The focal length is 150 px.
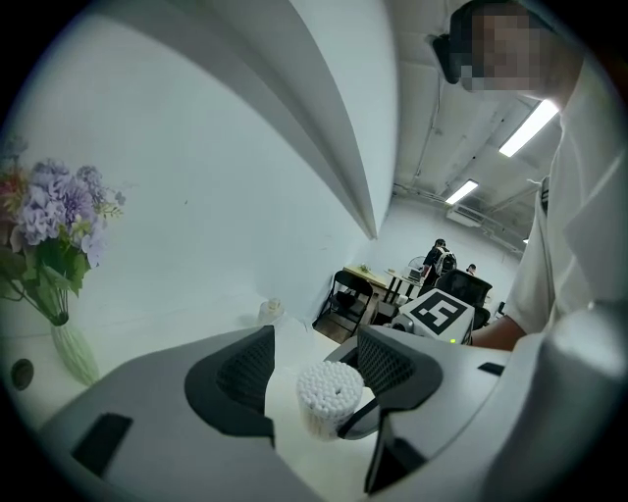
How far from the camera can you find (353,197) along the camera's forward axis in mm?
1296

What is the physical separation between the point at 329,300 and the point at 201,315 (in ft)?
5.008

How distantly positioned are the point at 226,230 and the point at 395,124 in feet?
7.332

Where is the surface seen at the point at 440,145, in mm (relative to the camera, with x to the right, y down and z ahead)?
(2192, -1921, 1842)

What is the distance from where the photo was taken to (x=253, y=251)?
0.501 m

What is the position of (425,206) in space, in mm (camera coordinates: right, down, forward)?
(3297, -1425, 3840)

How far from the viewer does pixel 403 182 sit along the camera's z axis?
352.6 centimetres

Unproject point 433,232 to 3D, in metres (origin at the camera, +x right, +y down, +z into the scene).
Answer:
(3.385, -0.589, 3.677)

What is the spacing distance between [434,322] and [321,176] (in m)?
0.757

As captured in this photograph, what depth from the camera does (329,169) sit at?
749 millimetres

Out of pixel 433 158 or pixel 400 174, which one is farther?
pixel 400 174

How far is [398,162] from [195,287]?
154.97 inches

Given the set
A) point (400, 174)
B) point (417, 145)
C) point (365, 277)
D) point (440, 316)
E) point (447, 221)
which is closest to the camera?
point (440, 316)

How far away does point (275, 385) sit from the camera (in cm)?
23.7

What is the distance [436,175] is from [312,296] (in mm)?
3782

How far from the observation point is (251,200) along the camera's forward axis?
417 mm

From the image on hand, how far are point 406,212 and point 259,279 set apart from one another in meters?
4.756

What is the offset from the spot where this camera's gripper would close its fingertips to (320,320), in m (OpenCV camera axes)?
(0.035, 0.827, 1.734)

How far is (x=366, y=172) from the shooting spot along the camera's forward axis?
80.6 centimetres

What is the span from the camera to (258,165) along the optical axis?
1.263 feet

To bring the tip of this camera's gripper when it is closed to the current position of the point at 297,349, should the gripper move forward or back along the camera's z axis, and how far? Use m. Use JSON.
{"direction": "forward", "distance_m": 0.250}

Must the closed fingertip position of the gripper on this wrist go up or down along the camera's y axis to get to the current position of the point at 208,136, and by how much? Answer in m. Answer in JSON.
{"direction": "up", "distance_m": 0.311}

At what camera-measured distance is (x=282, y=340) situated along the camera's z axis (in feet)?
1.221

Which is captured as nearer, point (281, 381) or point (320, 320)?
point (281, 381)

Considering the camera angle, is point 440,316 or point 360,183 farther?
point 360,183

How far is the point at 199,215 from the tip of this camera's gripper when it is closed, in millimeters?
370

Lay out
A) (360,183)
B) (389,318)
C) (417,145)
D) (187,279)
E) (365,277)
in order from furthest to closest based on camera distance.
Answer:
(417,145) → (365,277) → (389,318) → (360,183) → (187,279)
